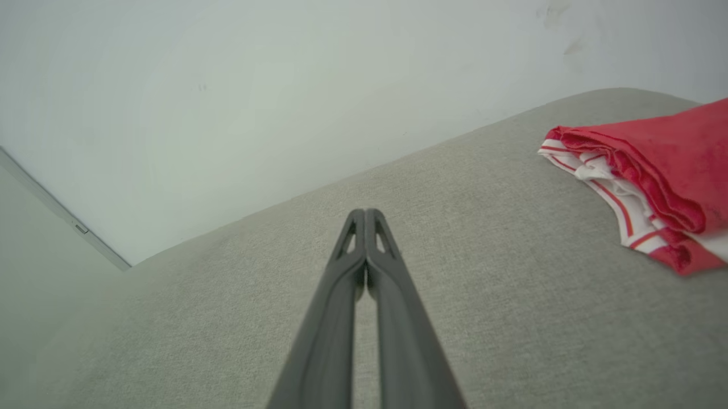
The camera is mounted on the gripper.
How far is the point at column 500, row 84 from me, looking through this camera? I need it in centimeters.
57.2

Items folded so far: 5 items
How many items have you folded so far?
5 items

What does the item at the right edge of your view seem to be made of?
It seems to be made of fabric.

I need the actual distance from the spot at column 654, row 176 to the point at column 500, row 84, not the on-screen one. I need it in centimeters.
46.2

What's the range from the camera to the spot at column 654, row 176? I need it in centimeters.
17.8

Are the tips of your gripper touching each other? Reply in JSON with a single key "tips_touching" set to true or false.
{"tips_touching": true}

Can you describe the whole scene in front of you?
My grey gripper points out over a plain grey surface with a pale wall behind it. On the right lies a folded or bunched red and white cloth with some red stripes, running out of view. The rest of the surface looks empty.

